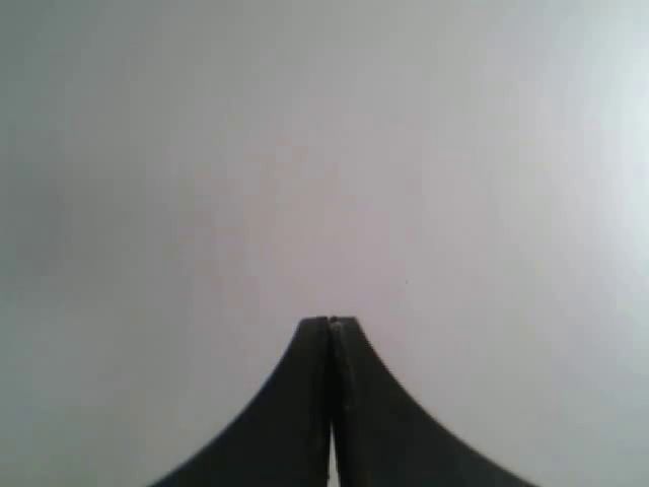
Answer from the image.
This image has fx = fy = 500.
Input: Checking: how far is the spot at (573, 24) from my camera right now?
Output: About 41.7cm.
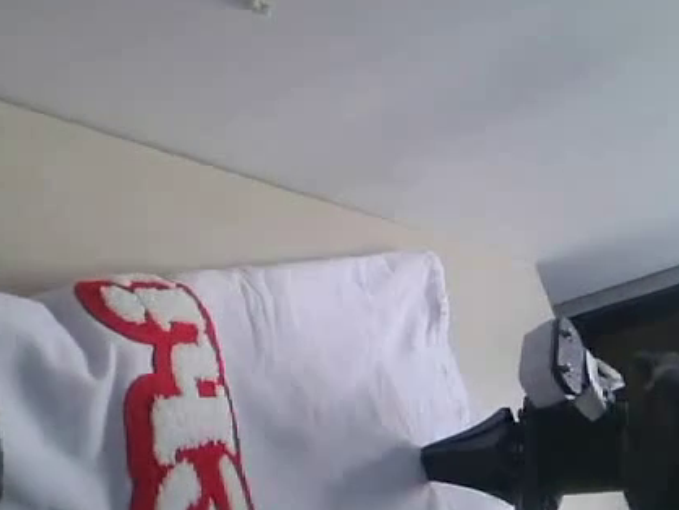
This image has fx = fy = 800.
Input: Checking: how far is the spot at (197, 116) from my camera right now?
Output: About 44.4cm.
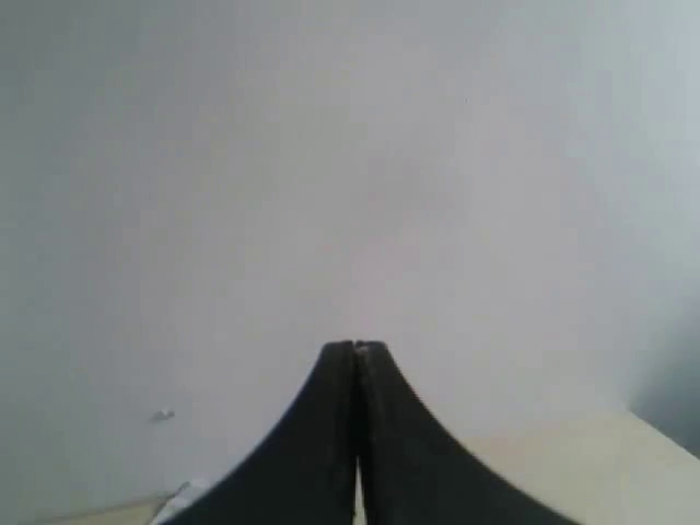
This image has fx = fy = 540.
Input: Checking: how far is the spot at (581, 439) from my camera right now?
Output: About 82.0cm.
